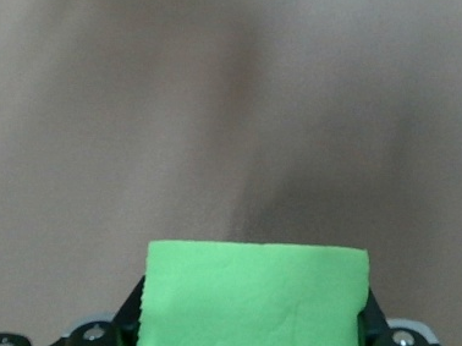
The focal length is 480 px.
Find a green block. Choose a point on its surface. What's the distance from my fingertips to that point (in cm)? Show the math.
Where the fingertips would meet: pixel (256, 305), depth ≈ 16.4 cm
Green block: pixel (248, 331), depth ≈ 11.9 cm
Forward = object depth - fingertip depth = 11.9 - 16.4 = -4.5 cm
Right of the fingertips ≈ 0.1 cm
Down from the fingertips ≈ -1.1 cm
Distance = √(forward² + right² + down²) = √((-4.5)² + 0.1² + (-1.1)²) = 4.6 cm
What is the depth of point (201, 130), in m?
0.253
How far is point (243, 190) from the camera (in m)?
0.238
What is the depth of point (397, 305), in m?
0.212
